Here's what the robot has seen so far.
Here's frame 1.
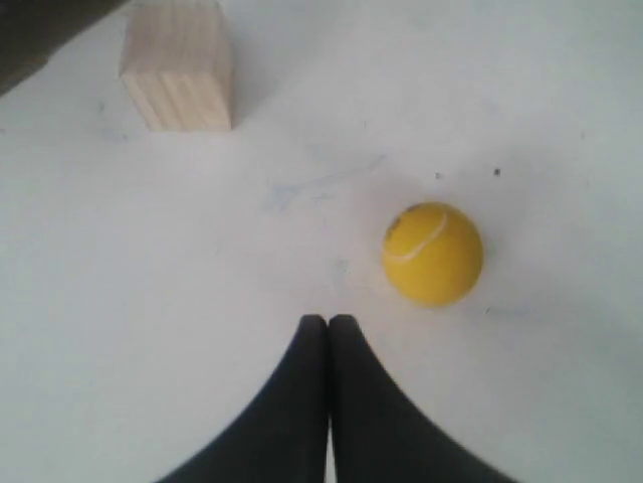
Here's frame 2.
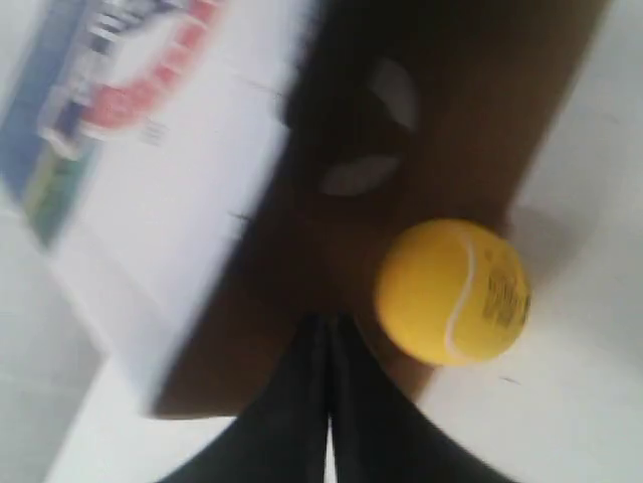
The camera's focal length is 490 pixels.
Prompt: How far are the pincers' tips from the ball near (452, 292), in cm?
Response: 6.9

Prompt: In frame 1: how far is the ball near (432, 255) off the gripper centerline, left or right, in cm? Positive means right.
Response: 6.1

